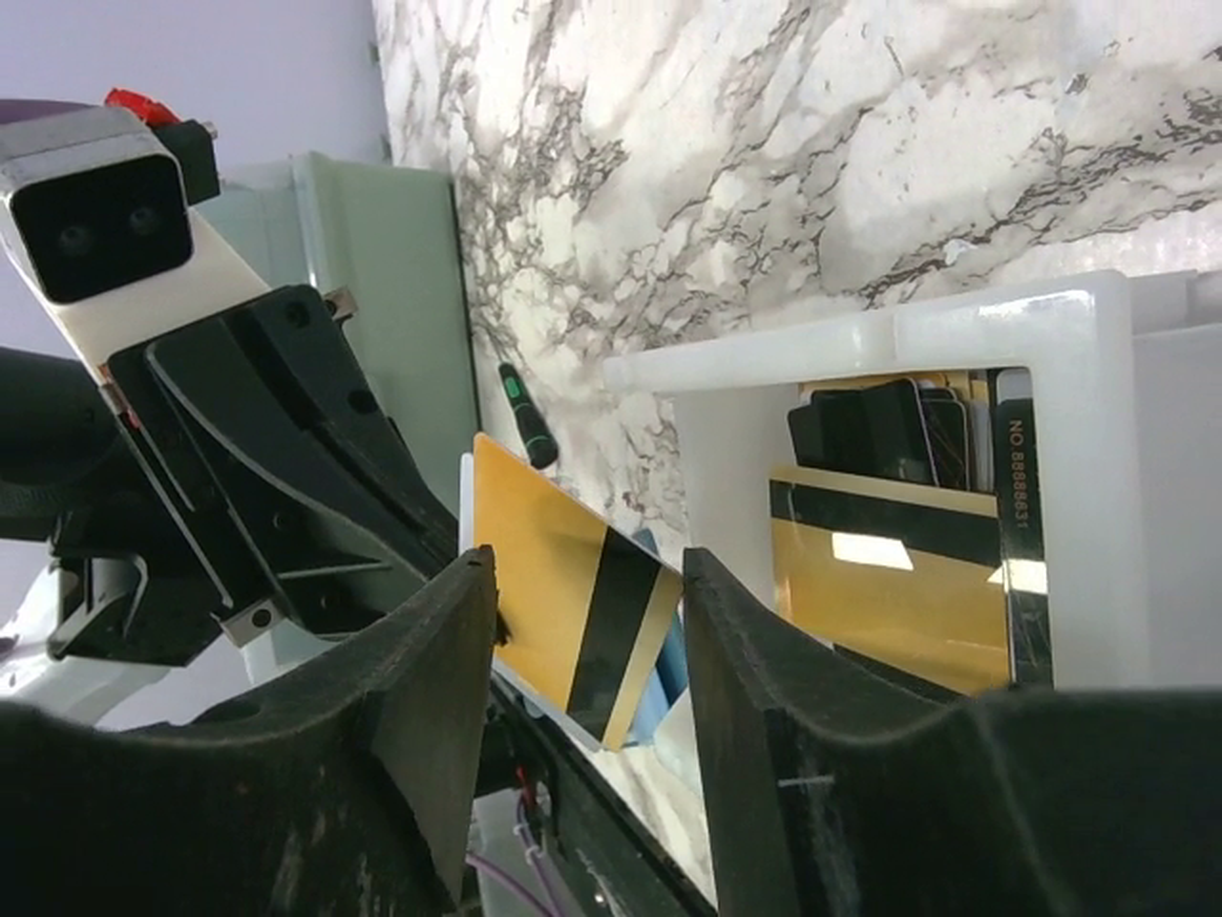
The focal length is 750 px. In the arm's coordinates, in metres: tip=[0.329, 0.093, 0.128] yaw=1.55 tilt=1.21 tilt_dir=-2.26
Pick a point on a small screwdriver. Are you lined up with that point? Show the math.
Small screwdriver: at (541, 447)
Going straight down, the gripper lands at: (612, 557)
Gap right in the picture ≈ -0.316 m
Gap up in the picture ≈ -0.053 m, after correcting for the viewing angle (in raw pixels, the point is above the landing spot)
Picture right, in the arm's axes = (cos(yaw), sin(yaw)) = (cos(1.55), sin(1.55)) = (0.021, 1.000)
Picture up, in the arm's axes = (-sin(yaw), cos(yaw)) = (-1.000, 0.021)
Move = gap right · picture right + gap up · picture up = -0.316 · (0.021, 1.000) + (-0.053) · (-1.000, 0.021) = (0.046, -0.317) m
Goal = tip + move = (0.329, 0.093) + (0.046, -0.317) = (0.375, -0.224) m
Length of the move = √(0.046² + (-0.317)²) = 0.320 m
Lined up (within 0.02 m)? 0.320 ≥ 0.02, so no
